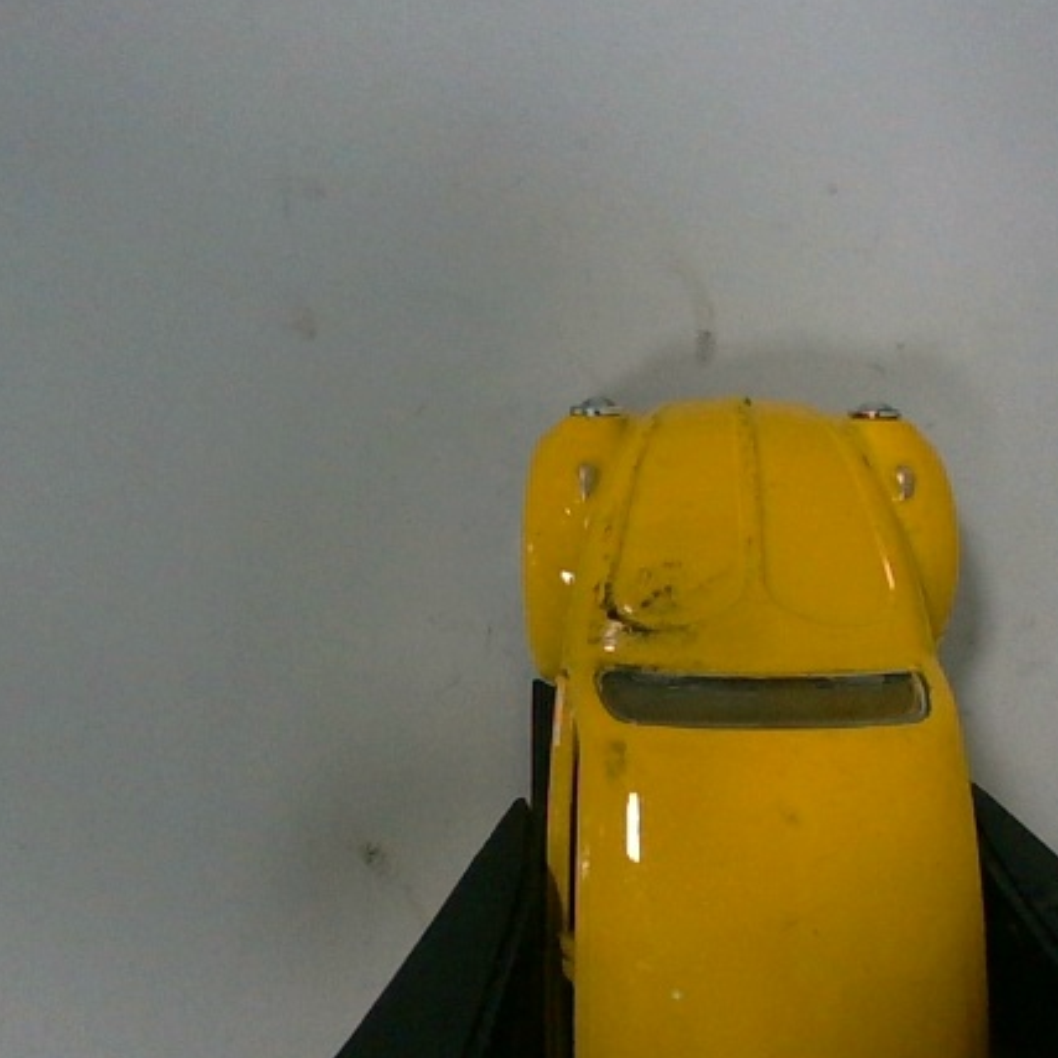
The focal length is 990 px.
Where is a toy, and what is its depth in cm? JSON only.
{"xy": [764, 994], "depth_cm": 7.6}
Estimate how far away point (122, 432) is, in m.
0.123
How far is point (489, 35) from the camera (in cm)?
14.0
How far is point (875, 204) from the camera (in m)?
0.140
